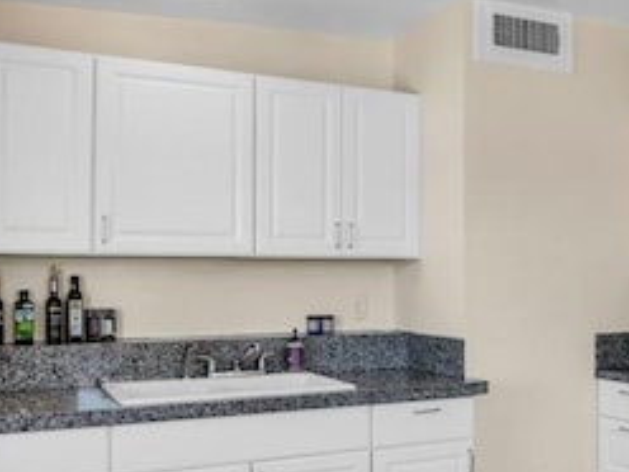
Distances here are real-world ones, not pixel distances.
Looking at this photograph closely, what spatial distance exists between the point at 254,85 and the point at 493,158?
101 centimetres

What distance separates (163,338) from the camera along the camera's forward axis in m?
3.94

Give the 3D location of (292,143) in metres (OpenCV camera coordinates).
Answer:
(-0.07, -0.37, 3.85)

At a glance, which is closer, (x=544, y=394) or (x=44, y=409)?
(x=44, y=409)

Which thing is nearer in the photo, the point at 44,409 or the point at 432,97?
the point at 44,409

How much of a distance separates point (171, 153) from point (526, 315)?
1.59 m

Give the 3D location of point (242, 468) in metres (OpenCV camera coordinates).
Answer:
(-0.24, 0.82, 3.23)

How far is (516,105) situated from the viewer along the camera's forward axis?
386 centimetres

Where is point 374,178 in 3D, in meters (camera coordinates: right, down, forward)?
(0.27, -0.24, 3.97)

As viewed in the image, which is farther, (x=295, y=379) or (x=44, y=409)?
(x=295, y=379)

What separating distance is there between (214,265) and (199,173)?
1.62 ft

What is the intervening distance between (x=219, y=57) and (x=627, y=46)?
1.82m

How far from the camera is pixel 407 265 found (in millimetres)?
4228

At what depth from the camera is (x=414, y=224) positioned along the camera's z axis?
13.2ft

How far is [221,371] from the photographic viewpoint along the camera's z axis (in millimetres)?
3938

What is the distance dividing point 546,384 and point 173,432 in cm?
163

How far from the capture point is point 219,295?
406 centimetres

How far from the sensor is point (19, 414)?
302 centimetres

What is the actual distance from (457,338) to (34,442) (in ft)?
5.44

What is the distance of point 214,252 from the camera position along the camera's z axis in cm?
375

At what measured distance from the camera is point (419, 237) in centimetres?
404
